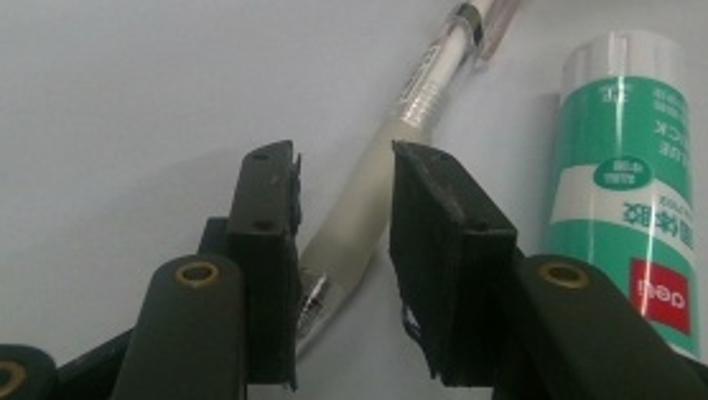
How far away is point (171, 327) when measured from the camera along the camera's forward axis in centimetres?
6.0

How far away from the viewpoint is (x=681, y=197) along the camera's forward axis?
109mm

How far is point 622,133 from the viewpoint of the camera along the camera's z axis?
115mm

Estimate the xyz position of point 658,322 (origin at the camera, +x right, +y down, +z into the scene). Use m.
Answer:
(0.049, 0.020, 0.096)

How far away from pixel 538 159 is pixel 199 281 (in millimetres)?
96

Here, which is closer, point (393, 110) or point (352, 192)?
point (352, 192)

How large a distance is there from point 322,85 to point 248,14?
0.089ft

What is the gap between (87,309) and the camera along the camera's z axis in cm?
9.5

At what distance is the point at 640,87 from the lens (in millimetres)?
120

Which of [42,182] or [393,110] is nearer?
[42,182]

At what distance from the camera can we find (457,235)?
0.075 m

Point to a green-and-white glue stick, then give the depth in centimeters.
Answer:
(625, 182), 10.9 centimeters

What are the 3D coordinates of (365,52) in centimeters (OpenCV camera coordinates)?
(0.3, -3.7, 13.8)

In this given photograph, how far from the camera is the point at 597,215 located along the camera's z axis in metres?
0.106

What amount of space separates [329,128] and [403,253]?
0.141 ft

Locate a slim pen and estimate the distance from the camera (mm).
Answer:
[436, 82], 132 mm

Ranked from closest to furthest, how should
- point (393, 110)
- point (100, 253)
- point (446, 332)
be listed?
point (446, 332) → point (100, 253) → point (393, 110)

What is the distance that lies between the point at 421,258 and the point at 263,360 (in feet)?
0.095

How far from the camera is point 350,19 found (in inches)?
5.59
